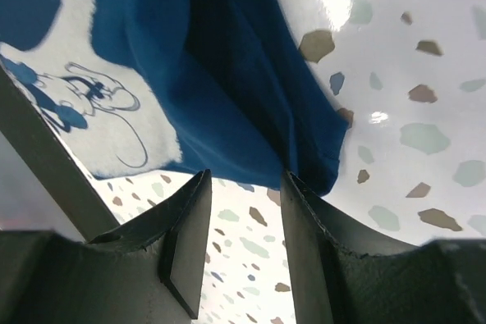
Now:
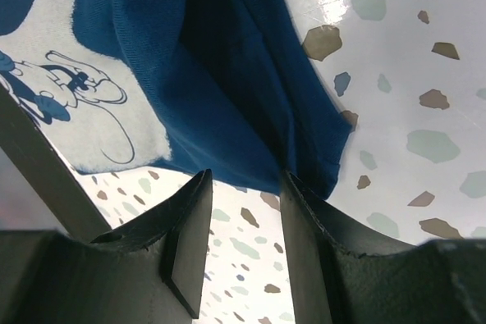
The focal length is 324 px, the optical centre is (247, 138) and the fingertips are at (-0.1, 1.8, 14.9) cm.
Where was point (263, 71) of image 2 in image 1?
[263, 75]
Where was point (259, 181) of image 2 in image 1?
[264, 177]
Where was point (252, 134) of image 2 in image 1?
[256, 133]
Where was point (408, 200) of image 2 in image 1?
[406, 192]
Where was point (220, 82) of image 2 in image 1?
[225, 86]
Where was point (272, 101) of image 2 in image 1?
[274, 102]
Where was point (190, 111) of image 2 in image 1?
[199, 113]
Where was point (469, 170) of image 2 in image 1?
[460, 159]
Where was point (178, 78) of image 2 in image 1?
[187, 83]
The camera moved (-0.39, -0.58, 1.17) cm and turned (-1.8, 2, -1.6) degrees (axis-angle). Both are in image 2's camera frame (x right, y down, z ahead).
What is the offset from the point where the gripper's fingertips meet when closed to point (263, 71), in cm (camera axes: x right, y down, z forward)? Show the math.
Same point in image 1: (263, 75)
Lens distortion: small
Without the rotation = (263, 75) rotated by (1.8, -2, 1.6) degrees = (254, 65)
Disparity in x = 254 - 263 = -9 px, too small to triangulate
Depth by eye: about 15.1 cm
Right of the camera = (x - centre x) * depth / focal length = (263 - 247) * 15.1 / 324 = 0.7 cm
Down from the camera = (y - centre y) * depth / focal length = (71 - 138) * 15.1 / 324 = -3.1 cm
From the fingertips = (right, down, depth) - fingertips = (0.7, -3.1, 15.1) - (-0.1, 1.8, 14.9) = (0.8, -4.9, 0.2) cm
Between the fingers? no
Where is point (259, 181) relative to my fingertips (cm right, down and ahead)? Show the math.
Same point in image 1: (264, 177)
Lens distortion: small
Without the rotation = (264, 177) rotated by (1.8, -2, 1.6) degrees = (252, 167)
Disparity in y = 167 - 181 = -14 px
Pixels from centre = 167 - 138 = 29 px
Depth = (focal length * move down - pixels from centre * move ahead) / disparity = (324 * (-0.58) - 29 * 1.17) / (-14) = (-187.92 - 33.93) / (-14) = -221.85 / (-14) = 15.8 cm
Right of the camera = (x - centre x) * depth / focal length = (259 - 247) * 15.8 / 324 = 0.6 cm
Down from the camera = (y - centre y) * depth / focal length = (181 - 138) * 15.8 / 324 = 2.1 cm
From the fingertips = (right, down, depth) - fingertips = (0.6, 2.1, 15.8) - (-0.1, 1.8, 14.9) = (0.7, 0.3, 0.9) cm
Between the fingers? yes
